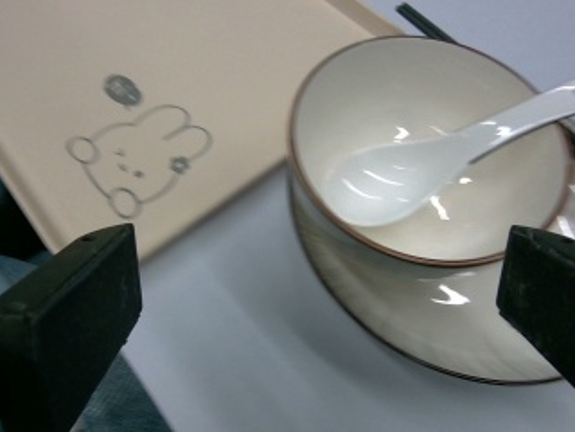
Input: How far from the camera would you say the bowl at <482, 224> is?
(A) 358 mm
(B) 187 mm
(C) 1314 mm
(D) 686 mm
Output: B
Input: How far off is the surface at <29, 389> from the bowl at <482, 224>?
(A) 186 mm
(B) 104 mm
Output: A
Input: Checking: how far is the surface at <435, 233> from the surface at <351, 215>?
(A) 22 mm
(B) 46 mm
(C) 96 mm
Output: B
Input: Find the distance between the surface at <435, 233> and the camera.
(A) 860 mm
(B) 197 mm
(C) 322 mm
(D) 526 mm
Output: B
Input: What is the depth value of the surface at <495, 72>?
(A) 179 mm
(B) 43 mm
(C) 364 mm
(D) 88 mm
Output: A
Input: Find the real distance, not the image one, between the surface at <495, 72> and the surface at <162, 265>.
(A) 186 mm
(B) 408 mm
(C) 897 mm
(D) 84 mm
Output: A
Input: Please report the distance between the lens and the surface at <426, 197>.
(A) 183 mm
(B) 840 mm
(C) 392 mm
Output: A
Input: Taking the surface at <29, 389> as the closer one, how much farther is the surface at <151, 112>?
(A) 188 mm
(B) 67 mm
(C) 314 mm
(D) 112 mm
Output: A
